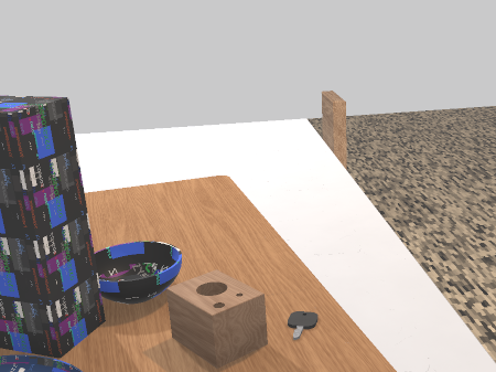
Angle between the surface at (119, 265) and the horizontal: 54 degrees
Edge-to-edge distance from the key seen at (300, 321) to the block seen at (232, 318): 2.3 cm
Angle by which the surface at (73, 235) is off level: 90 degrees
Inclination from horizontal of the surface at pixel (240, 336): 90 degrees
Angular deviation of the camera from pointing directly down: 73 degrees
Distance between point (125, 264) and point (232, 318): 21.2 cm
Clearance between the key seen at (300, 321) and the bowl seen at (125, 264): 12.4 cm
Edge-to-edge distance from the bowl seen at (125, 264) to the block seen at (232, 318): 5.2 cm
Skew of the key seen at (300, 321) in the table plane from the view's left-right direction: 73 degrees
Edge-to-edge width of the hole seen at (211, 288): 2.7 cm
